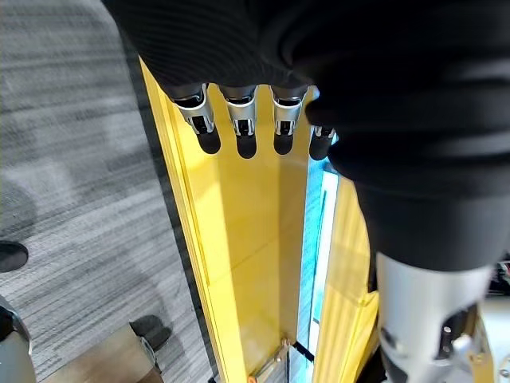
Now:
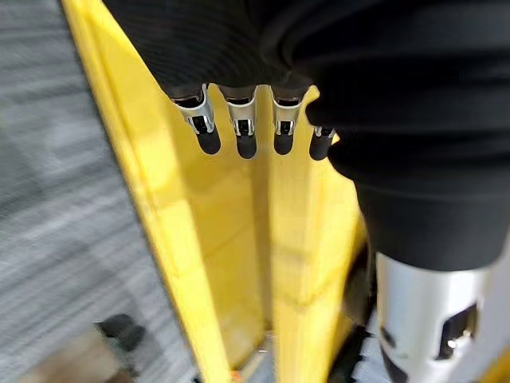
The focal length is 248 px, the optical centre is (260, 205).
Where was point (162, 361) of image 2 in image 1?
[184, 362]
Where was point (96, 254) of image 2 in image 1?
[134, 259]
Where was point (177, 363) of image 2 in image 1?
[196, 364]
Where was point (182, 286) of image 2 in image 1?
[212, 293]
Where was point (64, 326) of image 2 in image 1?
[102, 324]
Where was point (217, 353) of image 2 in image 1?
[237, 359]
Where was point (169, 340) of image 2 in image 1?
[191, 341]
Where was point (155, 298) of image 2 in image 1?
[182, 301]
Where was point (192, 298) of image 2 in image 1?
[219, 305]
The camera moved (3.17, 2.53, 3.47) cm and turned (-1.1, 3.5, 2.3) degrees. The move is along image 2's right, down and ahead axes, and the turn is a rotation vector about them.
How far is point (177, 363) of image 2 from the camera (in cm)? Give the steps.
Same point in image 1: (196, 364)
Lens distortion: small
Corrected for the turn = (196, 364) rotated by (1.1, -3.5, -2.3) degrees = (187, 363)
Parallax in x = 187 - 177 = 10 px
Pixels from centre = 187 - 260 = -73 px
Depth = (focal length × move right - pixels from centre × move ahead) / parallax = (248 × 3.17 - (-73) × 3.47) / 10 = (786.16 - (-253.31)) / 10 = 1039.47 / 10 = 103.9 cm
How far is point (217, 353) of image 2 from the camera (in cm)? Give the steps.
Same point in image 1: (237, 359)
Lens distortion: small
Corrected for the turn = (237, 359) rotated by (1.1, -3.5, -2.3) degrees = (228, 355)
Parallax in x = 228 - 217 = 11 px
Pixels from centre = 228 - 260 = -32 px
Depth = (focal length × move right - pixels from centre × move ahead) / parallax = (248 × 3.17 - (-32) × 3.47) / 11 = (786.16 - (-111.04)) / 11 = 897.2 / 11 = 81.6 cm
